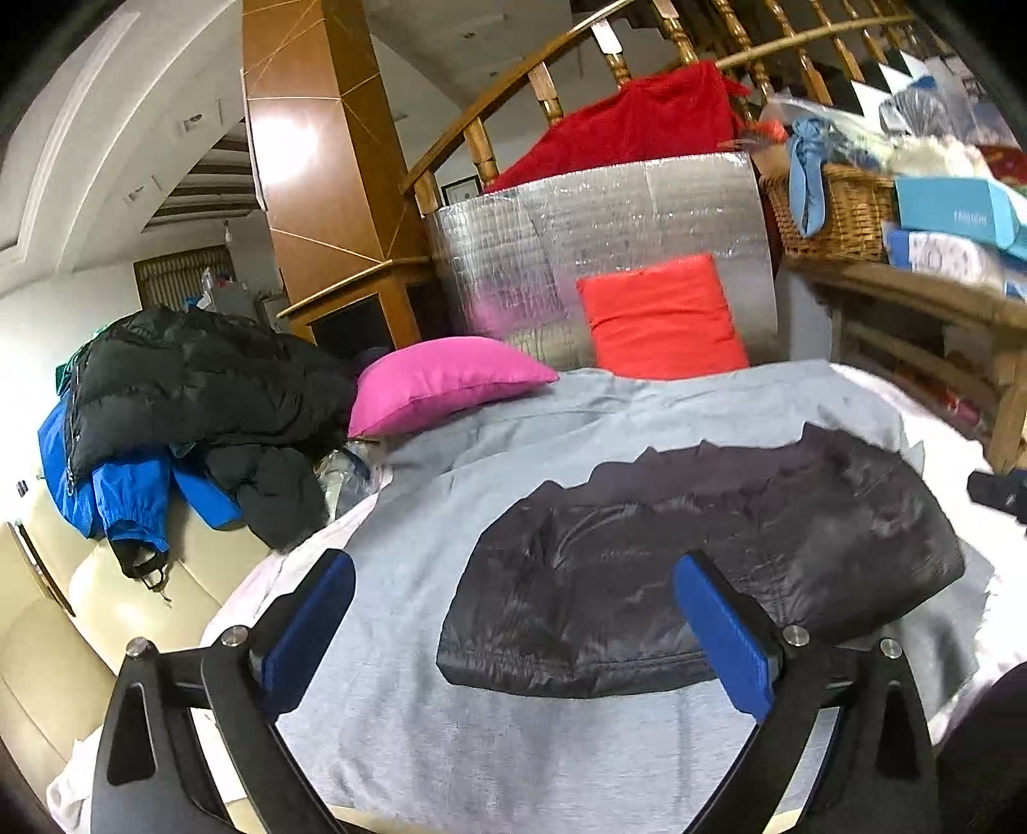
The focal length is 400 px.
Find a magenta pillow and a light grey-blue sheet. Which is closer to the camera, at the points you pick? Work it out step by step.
Magenta pillow: pixel (415, 386), depth ≈ 70.0 cm
Light grey-blue sheet: pixel (383, 736), depth ≈ 27.8 cm
Comparison: 27.8 < 70.0
Answer: light grey-blue sheet
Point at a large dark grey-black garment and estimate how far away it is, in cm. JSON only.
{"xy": [828, 528], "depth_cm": 25.6}
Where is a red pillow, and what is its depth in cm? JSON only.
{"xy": [661, 323], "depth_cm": 94.0}
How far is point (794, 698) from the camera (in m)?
0.046
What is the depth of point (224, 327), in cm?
62.5
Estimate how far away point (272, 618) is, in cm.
7.3
